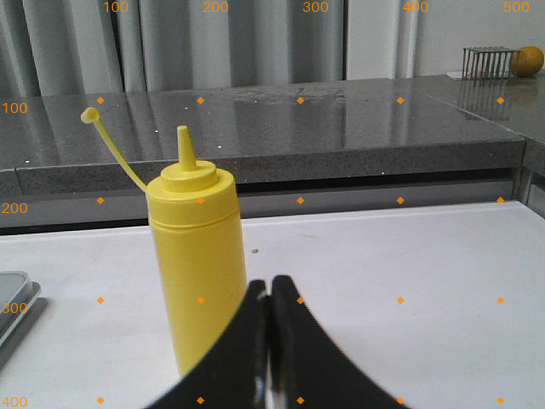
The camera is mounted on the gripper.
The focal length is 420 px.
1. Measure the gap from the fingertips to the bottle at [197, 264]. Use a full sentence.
The gap from the gripper tips to the bottle at [197, 264] is around 17.5 cm.
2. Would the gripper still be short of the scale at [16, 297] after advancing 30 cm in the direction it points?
no
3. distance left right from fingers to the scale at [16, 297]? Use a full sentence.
Seen from the wrist camera, the scale at [16, 297] is offset from the fingertips by 24.5 cm to the left.
